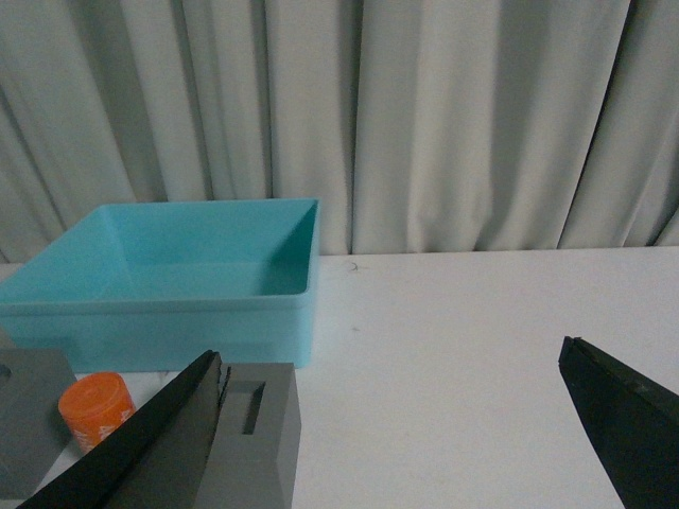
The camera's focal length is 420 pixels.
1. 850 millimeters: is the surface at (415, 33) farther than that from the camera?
No.
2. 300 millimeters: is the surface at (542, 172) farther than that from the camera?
Yes.
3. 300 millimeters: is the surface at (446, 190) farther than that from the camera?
Yes.
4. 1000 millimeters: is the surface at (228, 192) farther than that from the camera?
No.
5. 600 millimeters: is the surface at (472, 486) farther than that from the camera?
No.
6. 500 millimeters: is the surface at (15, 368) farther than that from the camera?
No.
